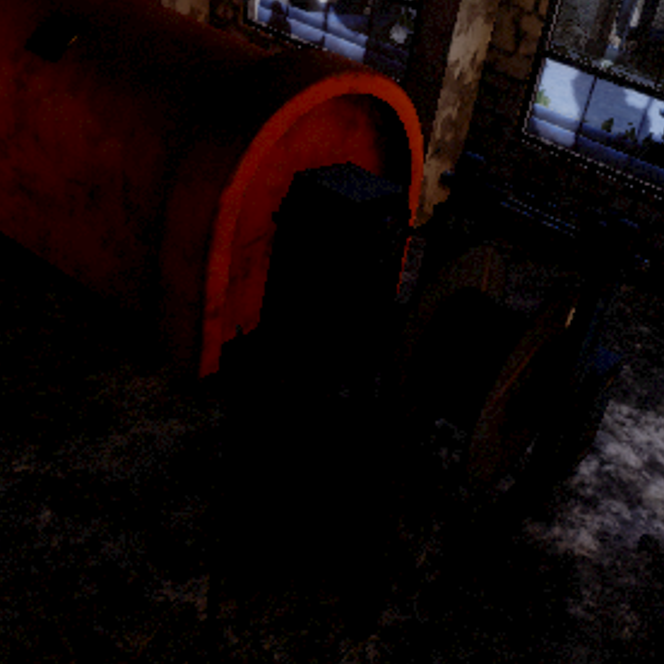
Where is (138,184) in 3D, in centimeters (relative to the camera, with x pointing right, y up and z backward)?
(-134, 108, -612)

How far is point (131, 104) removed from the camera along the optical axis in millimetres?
6147

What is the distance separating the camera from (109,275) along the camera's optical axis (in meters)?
6.71

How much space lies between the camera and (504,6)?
854 centimetres

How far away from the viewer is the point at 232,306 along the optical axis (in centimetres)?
638

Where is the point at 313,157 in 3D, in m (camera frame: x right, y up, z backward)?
(-0.09, 1.38, -6.29)

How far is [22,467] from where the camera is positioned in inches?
206

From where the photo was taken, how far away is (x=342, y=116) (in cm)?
631

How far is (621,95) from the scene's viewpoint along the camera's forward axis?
928 inches

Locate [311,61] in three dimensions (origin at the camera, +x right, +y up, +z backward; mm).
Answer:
(-97, 1945, -5718)

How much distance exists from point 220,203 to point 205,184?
0.17 metres

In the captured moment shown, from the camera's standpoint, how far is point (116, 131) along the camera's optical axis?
6.19 metres

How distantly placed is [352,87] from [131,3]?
2284mm

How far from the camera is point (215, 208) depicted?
17.7 ft
